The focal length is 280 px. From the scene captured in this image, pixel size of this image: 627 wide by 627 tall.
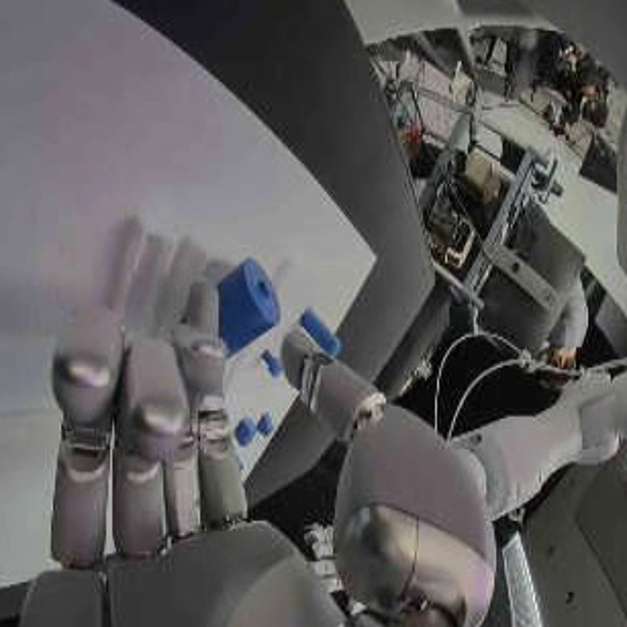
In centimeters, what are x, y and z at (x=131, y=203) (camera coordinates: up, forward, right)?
(4.4, 10.3, -7.9)

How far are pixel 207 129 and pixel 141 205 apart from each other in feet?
0.141

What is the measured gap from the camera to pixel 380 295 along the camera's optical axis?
427 millimetres

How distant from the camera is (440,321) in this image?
155.8 centimetres

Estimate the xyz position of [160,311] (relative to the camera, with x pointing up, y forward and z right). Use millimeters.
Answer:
(3, 142, -88)

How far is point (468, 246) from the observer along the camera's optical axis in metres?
1.872

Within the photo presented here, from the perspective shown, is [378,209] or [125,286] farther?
[378,209]

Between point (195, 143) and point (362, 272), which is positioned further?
point (362, 272)

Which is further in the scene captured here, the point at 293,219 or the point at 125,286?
the point at 293,219

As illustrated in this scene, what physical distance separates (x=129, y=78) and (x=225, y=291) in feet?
0.307

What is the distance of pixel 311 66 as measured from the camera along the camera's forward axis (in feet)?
0.474

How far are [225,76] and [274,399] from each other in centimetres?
26.8

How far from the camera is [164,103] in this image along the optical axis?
95 millimetres

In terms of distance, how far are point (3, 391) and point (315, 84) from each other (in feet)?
0.745

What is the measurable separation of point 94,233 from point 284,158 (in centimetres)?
11.4

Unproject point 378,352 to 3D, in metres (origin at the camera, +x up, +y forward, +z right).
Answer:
(-0.066, 0.613, 0.148)

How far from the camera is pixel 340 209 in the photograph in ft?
0.764

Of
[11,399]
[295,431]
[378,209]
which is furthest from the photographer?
[295,431]

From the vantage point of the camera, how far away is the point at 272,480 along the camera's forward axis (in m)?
0.549

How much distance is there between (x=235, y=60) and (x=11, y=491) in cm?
25.4

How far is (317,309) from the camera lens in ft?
0.935

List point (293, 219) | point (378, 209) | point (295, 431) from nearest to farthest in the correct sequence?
point (293, 219), point (378, 209), point (295, 431)

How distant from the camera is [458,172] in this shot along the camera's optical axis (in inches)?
48.69
